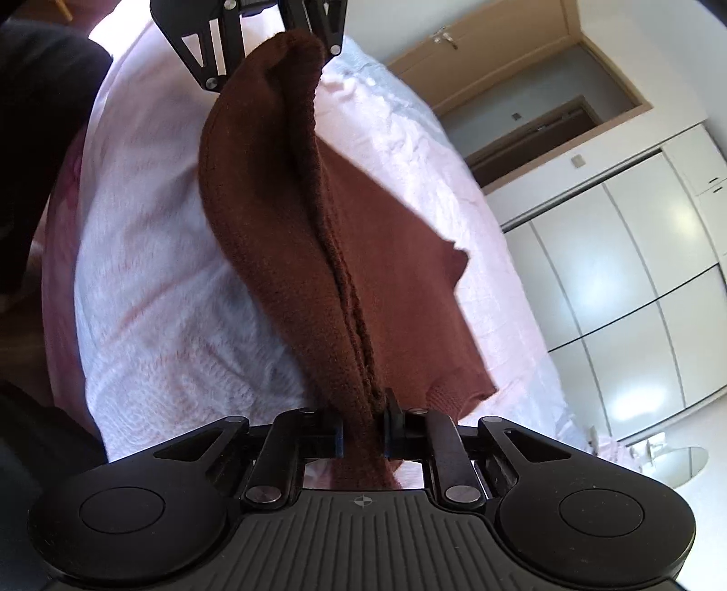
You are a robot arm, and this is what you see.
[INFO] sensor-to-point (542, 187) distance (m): 1.98
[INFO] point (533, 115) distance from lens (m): 2.66
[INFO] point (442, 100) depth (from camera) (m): 2.10
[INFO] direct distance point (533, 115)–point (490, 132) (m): 0.52
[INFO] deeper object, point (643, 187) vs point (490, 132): point (490, 132)
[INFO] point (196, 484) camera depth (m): 0.06
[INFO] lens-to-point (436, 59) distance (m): 1.68
